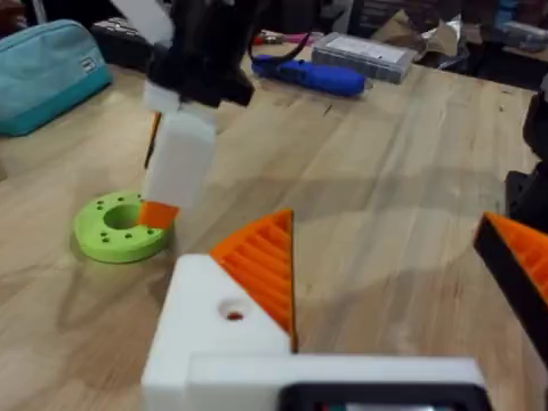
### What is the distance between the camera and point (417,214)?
Maybe 473 millimetres.

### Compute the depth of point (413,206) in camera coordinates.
It's about 484 millimetres away.

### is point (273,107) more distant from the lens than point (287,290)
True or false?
True.

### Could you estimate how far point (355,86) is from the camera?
700 millimetres or so.

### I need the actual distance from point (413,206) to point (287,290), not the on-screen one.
My estimate is 376 millimetres.

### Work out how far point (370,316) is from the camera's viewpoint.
I'd estimate 352 millimetres.

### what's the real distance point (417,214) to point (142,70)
Straight line: 531 millimetres.

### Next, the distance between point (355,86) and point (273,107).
Somewhere around 150 millimetres.

